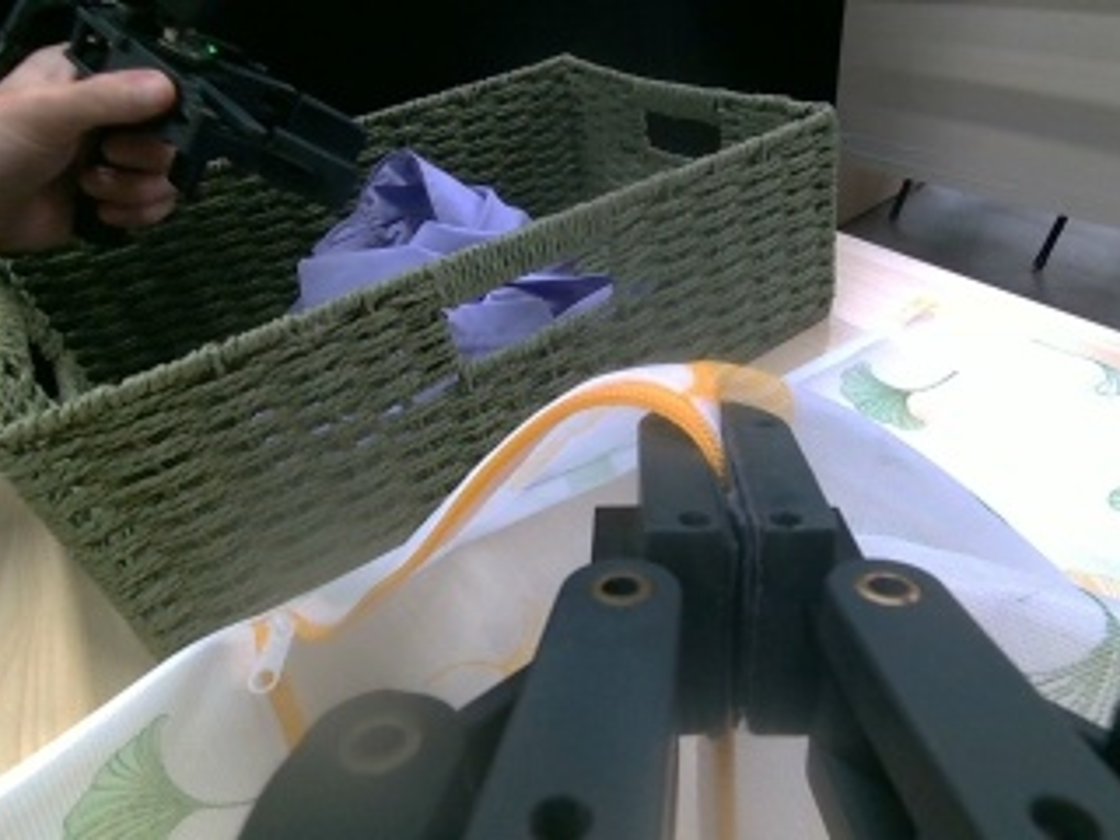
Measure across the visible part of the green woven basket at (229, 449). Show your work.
Real size ≈ 37.0 cm
Opposite edges: (23, 489), (829, 114)
Size in pixels = √((829 − 23)² + (489 − 114)²) = 889 px
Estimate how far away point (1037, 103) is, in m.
1.30
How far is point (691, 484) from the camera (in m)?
0.09
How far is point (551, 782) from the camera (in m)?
0.05
